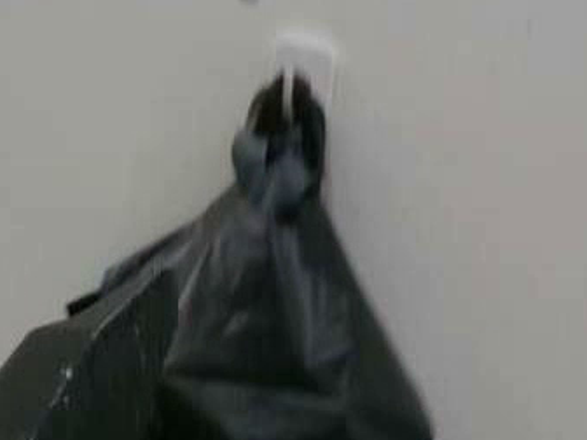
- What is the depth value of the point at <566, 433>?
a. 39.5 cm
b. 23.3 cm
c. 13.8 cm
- a
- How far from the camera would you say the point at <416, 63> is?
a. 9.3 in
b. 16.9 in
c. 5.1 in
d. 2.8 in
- b
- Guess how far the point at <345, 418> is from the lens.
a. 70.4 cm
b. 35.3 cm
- b
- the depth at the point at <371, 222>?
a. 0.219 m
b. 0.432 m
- b
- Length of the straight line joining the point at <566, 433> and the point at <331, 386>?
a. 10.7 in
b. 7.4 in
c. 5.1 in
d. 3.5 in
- b
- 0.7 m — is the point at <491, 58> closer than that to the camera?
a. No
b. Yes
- b
